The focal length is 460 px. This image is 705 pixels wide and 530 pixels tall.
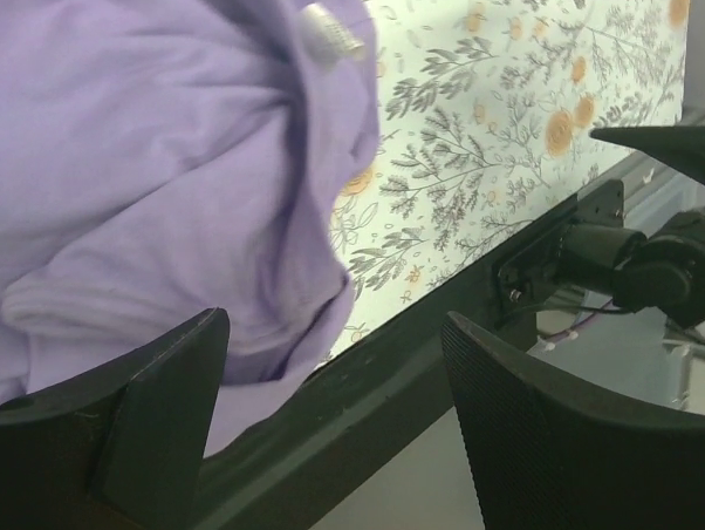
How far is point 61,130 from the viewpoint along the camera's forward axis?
6.15 inches

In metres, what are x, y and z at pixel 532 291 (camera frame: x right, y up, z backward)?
(0.168, -0.025, -0.434)

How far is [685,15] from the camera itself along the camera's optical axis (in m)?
0.48

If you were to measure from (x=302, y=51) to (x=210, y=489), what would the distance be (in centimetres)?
26.3

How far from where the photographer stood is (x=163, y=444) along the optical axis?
9.7 centimetres

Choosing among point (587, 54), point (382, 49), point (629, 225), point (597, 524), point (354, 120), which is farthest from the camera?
point (629, 225)

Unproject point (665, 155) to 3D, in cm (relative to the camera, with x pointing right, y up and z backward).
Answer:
(15.0, 5.2, -22.3)

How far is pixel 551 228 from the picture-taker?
433mm

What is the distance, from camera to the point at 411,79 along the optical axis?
0.30 metres

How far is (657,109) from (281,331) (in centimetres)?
51.6

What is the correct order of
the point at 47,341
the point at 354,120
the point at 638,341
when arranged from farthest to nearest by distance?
the point at 638,341, the point at 354,120, the point at 47,341

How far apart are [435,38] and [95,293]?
263mm

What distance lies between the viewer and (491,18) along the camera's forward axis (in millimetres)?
330

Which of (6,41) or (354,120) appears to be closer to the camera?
(6,41)

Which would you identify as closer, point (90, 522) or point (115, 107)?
point (90, 522)

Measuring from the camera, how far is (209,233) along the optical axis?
0.16 metres

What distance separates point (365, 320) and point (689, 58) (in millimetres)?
492

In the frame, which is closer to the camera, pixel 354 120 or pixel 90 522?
pixel 90 522

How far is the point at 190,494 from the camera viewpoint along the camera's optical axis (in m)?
0.12

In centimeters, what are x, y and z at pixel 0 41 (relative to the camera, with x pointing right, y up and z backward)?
(-11.9, 7.5, -14.9)

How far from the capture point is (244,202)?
0.559ft

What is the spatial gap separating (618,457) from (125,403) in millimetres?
77

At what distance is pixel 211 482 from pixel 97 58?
24.8 centimetres
